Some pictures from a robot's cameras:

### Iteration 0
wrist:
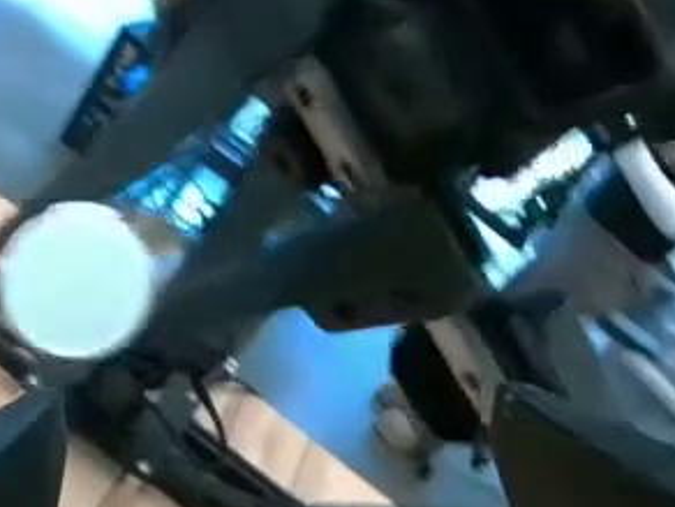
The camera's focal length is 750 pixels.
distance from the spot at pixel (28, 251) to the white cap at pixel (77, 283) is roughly 0.4 inches

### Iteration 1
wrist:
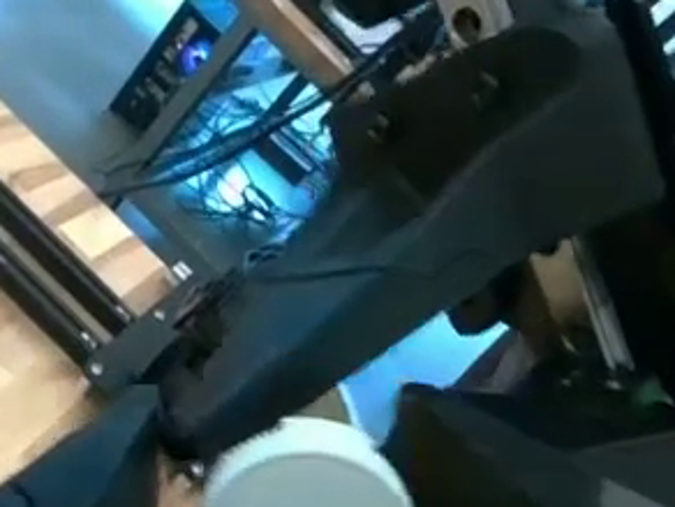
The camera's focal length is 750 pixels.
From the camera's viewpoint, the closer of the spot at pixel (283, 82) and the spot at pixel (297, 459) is the spot at pixel (297, 459).
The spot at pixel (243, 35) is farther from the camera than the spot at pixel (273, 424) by 67.2 inches.
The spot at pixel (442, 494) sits 3.6 inches from the camera.

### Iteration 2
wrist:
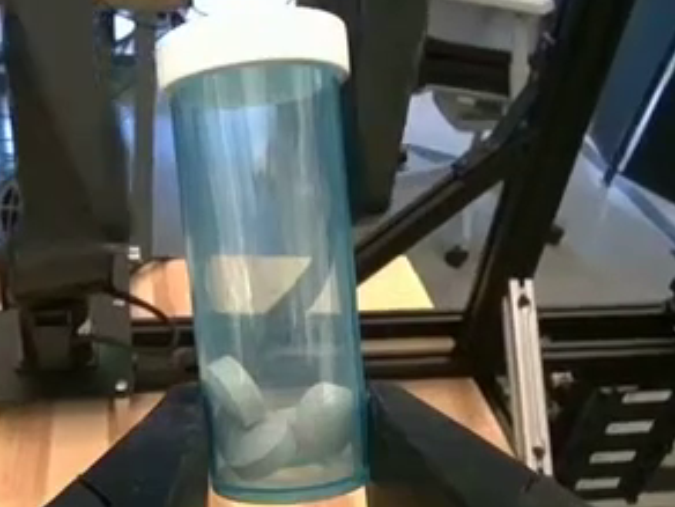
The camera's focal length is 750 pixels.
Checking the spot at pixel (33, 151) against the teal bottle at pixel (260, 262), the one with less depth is the teal bottle at pixel (260, 262).
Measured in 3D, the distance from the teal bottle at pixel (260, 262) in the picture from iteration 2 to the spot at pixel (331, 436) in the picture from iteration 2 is 0.9 inches.
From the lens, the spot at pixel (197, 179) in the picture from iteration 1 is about 92.6 inches away.
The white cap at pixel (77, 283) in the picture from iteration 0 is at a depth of 4.8 inches.
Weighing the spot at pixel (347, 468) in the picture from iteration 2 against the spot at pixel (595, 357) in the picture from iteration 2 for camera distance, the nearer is the spot at pixel (347, 468) in the picture from iteration 2.
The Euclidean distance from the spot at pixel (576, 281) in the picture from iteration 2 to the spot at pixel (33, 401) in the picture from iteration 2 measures 80.0 inches.
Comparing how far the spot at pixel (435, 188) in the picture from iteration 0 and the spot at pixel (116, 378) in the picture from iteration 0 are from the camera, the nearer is the spot at pixel (435, 188) in the picture from iteration 0.
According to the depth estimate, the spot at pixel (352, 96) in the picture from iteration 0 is 6.9 inches from the camera.
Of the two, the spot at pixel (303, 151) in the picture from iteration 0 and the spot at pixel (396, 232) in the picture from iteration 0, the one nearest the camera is the spot at pixel (396, 232) in the picture from iteration 0.
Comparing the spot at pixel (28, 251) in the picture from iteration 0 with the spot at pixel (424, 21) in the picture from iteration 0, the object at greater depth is the spot at pixel (424, 21) in the picture from iteration 0.
